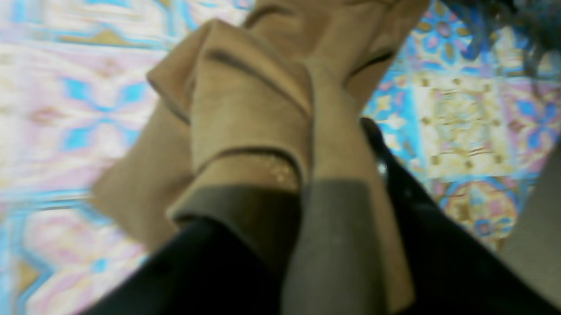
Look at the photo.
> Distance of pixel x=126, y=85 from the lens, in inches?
Depth: 9.2 in.
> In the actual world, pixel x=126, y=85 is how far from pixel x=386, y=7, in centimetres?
20.2 cm
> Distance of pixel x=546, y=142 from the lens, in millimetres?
I'd estimate 279 mm.
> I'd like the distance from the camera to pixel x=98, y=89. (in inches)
Roughly 9.1 in.
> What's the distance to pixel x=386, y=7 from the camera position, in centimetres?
26.7 cm.
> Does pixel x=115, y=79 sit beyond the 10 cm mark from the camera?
yes
